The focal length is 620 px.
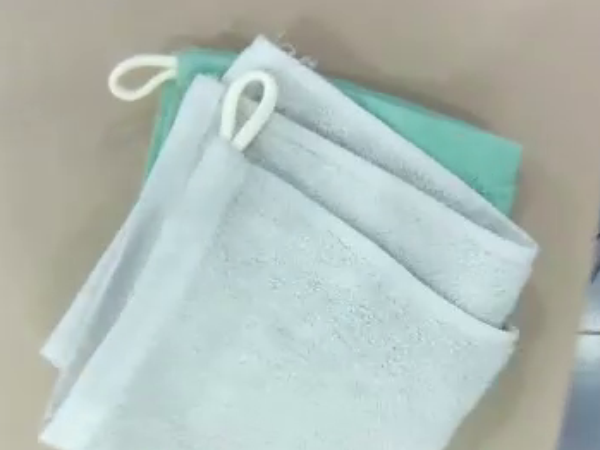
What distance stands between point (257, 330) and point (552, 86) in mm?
182

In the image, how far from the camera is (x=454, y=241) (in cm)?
24.8

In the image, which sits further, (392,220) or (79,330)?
(79,330)

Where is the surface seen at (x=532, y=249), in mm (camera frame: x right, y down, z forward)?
(95, 9, 242)

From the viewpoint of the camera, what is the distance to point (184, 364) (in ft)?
0.863

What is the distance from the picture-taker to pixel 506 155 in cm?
25.9

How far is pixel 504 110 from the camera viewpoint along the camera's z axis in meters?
0.287

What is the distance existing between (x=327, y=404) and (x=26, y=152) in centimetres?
22.0

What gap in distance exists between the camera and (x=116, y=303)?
267 mm

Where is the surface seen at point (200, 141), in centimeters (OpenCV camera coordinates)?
(-4.4, -3.7, 27.0)

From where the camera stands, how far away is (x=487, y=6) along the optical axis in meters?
0.283

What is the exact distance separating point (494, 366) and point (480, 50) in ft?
0.493

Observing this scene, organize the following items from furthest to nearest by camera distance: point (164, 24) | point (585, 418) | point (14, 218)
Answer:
1. point (585, 418)
2. point (14, 218)
3. point (164, 24)

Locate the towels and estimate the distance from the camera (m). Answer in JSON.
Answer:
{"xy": [294, 337], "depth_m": 0.259}

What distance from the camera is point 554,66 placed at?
0.280 meters

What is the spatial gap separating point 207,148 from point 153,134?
0.050 m

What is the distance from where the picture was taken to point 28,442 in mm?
354
